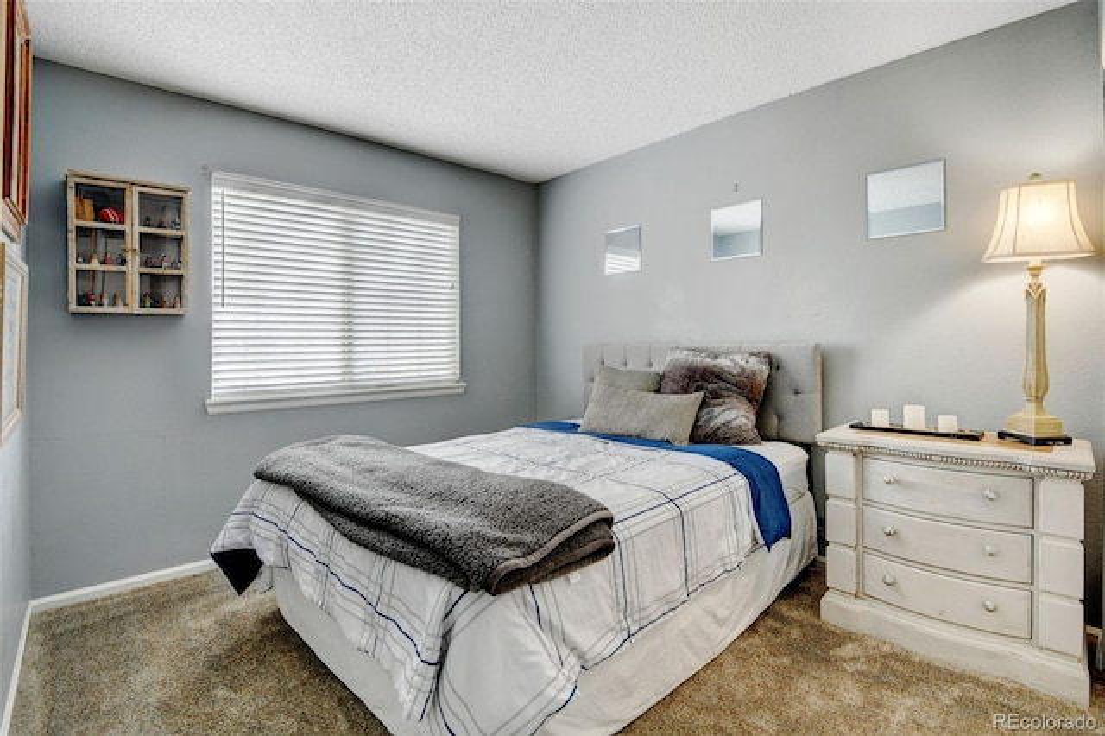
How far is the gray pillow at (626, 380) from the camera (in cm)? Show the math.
Endpoints: (593, 376), (660, 381)
Actual size ≈ 38.1 cm
Apparent size = √((660 − 593)² + (381 − 376)²) = 67 px
Focal length ≈ 540 px
Depth = focal length × actual size / apparent size = 540 × 38.1 / 67 = 307.1 cm
